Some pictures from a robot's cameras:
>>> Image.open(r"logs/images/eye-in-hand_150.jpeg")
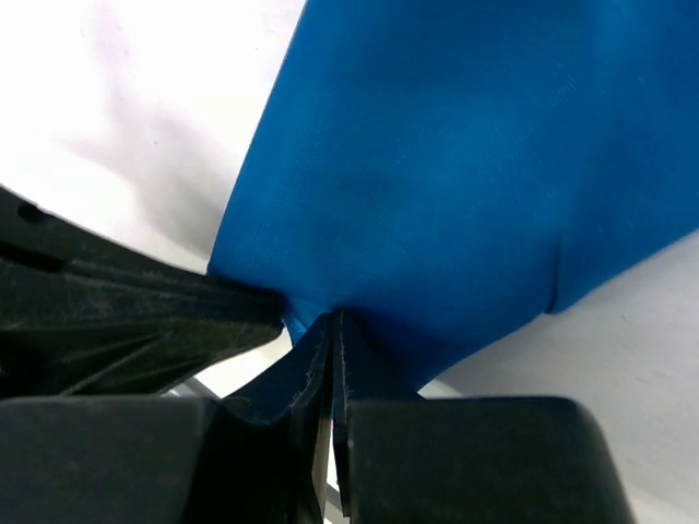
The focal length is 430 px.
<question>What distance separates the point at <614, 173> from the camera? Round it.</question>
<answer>Around 8 centimetres.</answer>
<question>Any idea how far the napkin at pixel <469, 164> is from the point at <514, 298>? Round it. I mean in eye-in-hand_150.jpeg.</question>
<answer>About 4 centimetres apart.</answer>
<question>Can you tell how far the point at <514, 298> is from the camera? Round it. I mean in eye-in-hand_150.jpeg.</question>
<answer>Approximately 11 centimetres.</answer>
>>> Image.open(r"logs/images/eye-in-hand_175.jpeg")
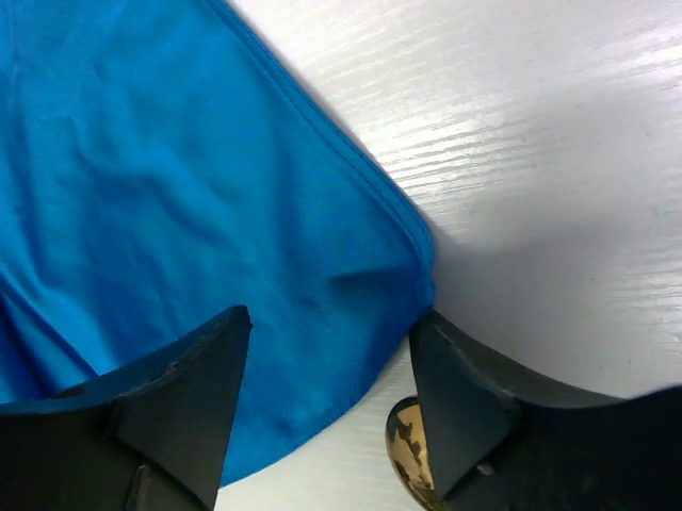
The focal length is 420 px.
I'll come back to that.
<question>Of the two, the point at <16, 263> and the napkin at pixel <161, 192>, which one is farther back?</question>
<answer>The farther one is the point at <16, 263>.</answer>
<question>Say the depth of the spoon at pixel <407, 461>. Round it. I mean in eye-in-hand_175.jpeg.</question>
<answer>That's 16 centimetres.</answer>
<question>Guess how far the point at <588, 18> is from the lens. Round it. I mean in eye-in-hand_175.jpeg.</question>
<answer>I'd say 11 centimetres.</answer>
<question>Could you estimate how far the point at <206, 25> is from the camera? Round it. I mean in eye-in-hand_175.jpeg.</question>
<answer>Depth: 16 centimetres.</answer>
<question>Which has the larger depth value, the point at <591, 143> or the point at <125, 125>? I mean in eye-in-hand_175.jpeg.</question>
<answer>Looks like the point at <125, 125>.</answer>
